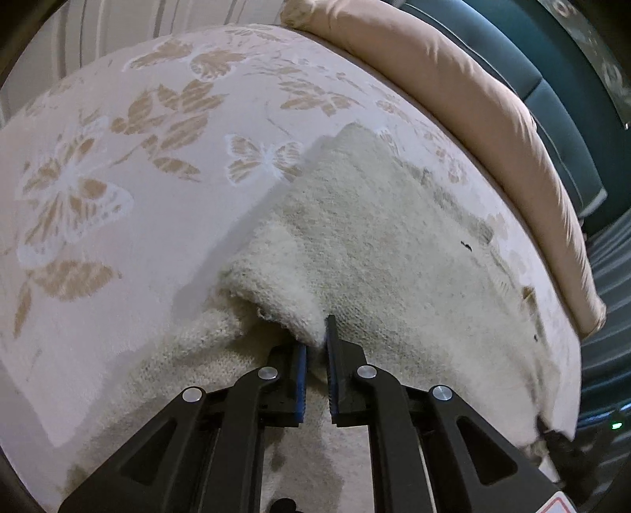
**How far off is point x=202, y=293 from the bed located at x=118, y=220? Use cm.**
Approx. 6.1cm

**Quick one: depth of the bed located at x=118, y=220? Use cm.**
Approx. 9.1cm

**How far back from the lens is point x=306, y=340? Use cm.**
Approx. 9.6cm

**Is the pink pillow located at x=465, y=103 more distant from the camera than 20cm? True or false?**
True

